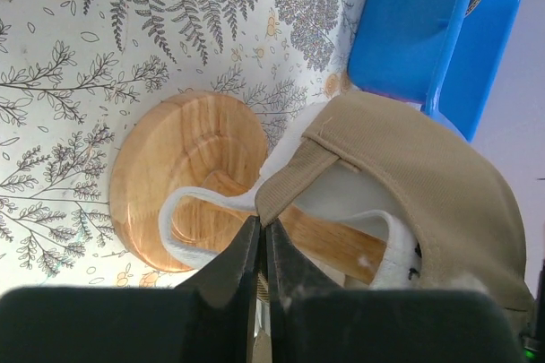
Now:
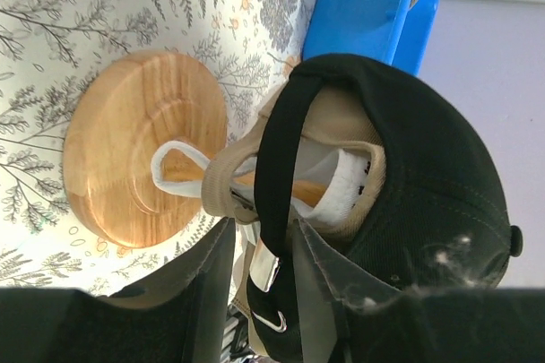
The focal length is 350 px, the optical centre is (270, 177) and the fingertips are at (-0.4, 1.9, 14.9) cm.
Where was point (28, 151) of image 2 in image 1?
[39, 204]
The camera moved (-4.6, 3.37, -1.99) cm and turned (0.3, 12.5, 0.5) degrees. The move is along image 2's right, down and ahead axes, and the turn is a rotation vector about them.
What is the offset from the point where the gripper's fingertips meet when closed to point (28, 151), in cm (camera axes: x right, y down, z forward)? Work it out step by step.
In image 1: (39, 204)
Lens distortion: small
Without the rotation = (39, 204) rotated by (-0.3, -12.5, -0.5) degrees = (-91, 214)
Shift in x = -91 - 28 = -119 px
Pixels from centre = -91 - 270 = -361 px
Depth = (focal length × move right - pixels from centre × move ahead) / shift = (350 × (-4.6) - (-361) × (-1.99)) / (-119) = (-1610 - 718.39) / (-119) = -2328.39 / (-119) = 19.6 cm
Right of the camera ≈ -13.8 cm
Down from the camera ≈ -1.5 cm
From the fingertips = (right, down, depth) - fingertips = (-13.8, -1.5, 19.6) - (-0.4, 1.9, 14.9) = (-13.4, -3.4, 4.7) cm
Would closing now pinch that exact spot? no
